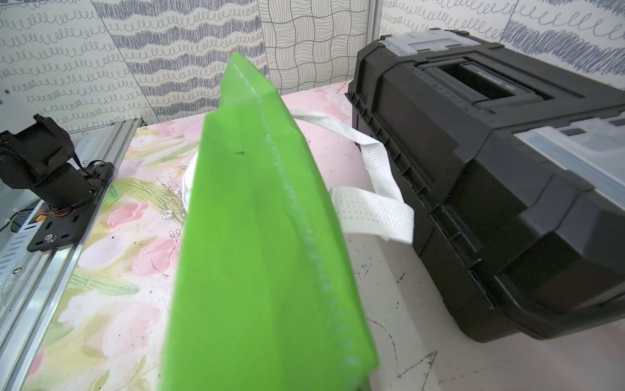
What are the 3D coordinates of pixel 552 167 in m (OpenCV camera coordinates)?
(0.166, -0.015, 0.149)

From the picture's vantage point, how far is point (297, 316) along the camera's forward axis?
5.8 cm

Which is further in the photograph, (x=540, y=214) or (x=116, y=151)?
(x=116, y=151)

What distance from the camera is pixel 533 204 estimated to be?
0.146 metres

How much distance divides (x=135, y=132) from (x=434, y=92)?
0.699 meters

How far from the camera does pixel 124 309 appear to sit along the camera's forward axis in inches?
11.27

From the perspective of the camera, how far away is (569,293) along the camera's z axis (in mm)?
139

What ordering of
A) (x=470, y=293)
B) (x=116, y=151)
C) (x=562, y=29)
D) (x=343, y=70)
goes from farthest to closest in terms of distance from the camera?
(x=343, y=70) > (x=116, y=151) > (x=562, y=29) > (x=470, y=293)

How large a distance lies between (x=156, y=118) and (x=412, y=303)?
2.535 feet

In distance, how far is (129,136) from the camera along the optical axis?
1.884 feet

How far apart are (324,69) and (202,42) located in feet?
1.172

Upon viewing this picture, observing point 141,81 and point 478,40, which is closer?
point 478,40

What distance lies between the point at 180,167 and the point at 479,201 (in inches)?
20.34

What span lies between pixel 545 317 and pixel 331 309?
0.628ft

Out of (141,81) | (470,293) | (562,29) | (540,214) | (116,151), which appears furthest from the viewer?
(141,81)

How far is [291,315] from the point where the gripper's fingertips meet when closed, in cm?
4.2

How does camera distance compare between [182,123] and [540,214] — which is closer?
[540,214]

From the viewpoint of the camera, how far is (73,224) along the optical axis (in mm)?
375

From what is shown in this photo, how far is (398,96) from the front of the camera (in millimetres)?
280

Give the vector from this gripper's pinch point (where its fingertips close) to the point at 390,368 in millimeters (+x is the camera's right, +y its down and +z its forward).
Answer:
(84, 122, 132)

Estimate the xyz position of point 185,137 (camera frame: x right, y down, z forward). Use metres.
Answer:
(-0.314, -0.125, 0.554)

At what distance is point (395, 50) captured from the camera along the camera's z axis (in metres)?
0.326

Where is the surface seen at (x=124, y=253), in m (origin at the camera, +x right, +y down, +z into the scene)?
(-0.288, 0.092, 0.341)

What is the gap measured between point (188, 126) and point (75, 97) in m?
0.288

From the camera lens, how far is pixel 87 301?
29.6cm

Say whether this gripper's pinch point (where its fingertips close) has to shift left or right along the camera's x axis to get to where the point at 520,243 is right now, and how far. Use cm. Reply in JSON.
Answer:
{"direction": "right", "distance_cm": 14.4}

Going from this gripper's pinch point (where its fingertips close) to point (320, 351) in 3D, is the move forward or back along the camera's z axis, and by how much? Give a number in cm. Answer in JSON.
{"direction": "back", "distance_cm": 4.3}
